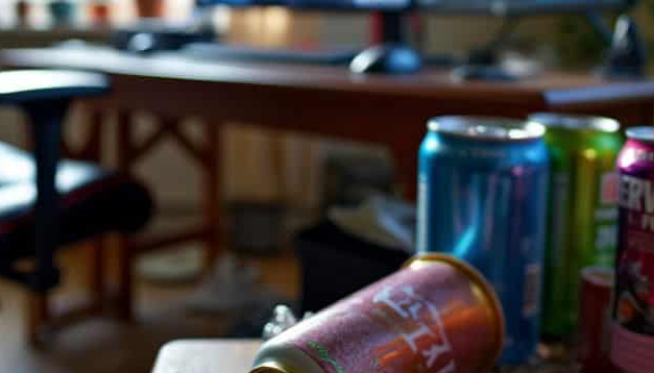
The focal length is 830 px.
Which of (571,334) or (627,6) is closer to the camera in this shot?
(571,334)

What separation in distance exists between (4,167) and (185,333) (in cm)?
74

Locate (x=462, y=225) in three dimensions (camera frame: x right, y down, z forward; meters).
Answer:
(0.09, 0.03, 0.56)

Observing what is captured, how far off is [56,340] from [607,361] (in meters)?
1.77

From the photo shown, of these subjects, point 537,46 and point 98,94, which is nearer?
point 98,94

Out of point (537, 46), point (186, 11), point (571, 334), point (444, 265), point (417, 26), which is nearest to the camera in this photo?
point (444, 265)

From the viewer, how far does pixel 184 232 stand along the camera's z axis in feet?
7.29

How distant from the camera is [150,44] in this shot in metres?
1.84

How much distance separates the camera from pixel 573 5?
3.90 feet

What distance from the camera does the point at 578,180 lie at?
601 mm

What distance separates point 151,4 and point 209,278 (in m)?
1.15

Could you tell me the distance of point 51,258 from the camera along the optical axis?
1229 millimetres

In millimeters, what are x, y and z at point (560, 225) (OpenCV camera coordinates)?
(167, 27, 615)

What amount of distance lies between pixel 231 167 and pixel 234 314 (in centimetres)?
90

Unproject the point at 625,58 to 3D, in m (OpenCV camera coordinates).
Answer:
(0.45, -0.20, 1.28)

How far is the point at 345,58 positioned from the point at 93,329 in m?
1.12

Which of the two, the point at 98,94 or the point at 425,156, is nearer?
the point at 425,156

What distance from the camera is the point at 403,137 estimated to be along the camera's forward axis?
1100 mm

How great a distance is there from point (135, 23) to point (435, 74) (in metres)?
1.94

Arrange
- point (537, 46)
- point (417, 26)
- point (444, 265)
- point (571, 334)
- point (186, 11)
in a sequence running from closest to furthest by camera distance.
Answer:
1. point (444, 265)
2. point (571, 334)
3. point (417, 26)
4. point (537, 46)
5. point (186, 11)

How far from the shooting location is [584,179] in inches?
23.6

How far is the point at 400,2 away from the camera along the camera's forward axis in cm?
156

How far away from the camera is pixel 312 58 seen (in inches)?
58.2
